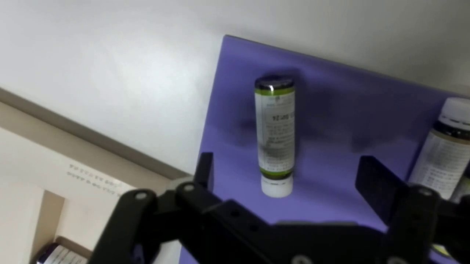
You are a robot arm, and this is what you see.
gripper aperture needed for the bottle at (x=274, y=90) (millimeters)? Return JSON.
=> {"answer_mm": 25}
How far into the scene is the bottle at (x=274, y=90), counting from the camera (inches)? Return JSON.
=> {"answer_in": 6.5}
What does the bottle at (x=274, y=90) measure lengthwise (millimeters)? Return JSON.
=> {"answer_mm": 86}
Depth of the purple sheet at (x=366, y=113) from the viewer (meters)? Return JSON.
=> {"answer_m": 0.180}
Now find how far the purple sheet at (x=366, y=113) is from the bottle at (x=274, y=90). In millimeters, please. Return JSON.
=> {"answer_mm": 66}
